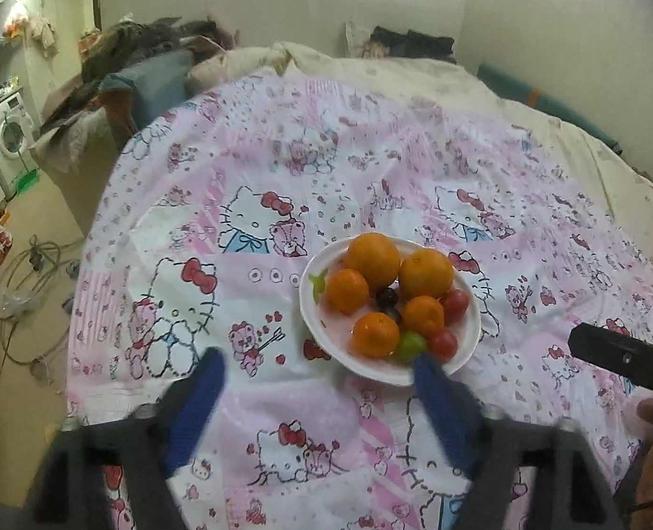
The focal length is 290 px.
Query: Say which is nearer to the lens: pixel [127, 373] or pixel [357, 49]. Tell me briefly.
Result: The closer one is pixel [127, 373].
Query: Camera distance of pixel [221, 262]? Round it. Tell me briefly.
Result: Estimated at 30 centimetres.
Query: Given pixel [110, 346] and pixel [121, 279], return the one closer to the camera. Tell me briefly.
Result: Closer: pixel [110, 346]
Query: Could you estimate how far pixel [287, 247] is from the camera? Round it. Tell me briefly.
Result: Approximately 34 centimetres.
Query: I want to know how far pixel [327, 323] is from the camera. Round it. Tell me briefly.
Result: Approximately 28 centimetres.
